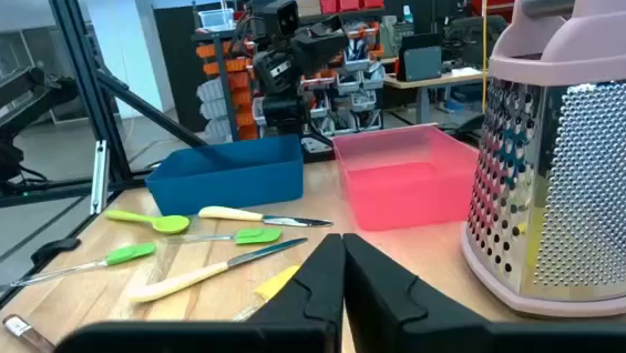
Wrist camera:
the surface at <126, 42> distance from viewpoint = 3.8 meters
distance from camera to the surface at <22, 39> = 4.0 meters
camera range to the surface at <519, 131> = 0.3 meters
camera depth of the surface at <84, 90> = 0.7 meters
